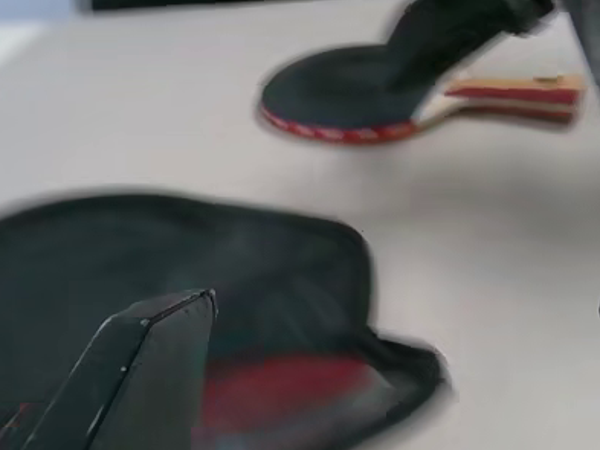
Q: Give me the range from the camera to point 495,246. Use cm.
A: Maybe 31.1 cm.
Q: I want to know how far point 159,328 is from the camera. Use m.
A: It's about 0.081 m away.
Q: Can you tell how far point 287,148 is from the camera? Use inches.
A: It's roughly 16.8 in from the lens.
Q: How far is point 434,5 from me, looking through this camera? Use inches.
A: It's roughly 11.3 in from the lens.
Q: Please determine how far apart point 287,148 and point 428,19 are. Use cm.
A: Best guess: 16.0 cm.
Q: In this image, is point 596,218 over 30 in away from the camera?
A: no
